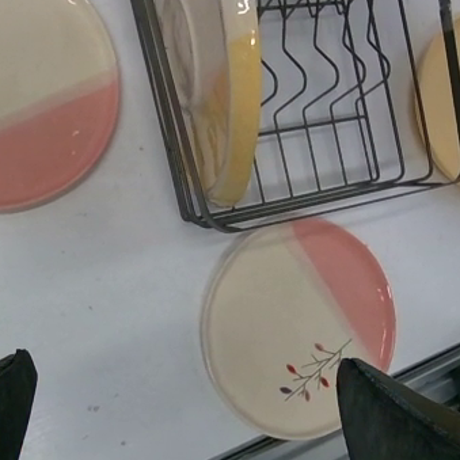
(1) Which side of the rack at [341, 144] do I nudge, right or left, so it ends up farther from the middle of the image?
Solution: left
(2) Where would you grab the rack at [341, 144], its left or right side, to pull it in toward the middle of the image?
Solution: left
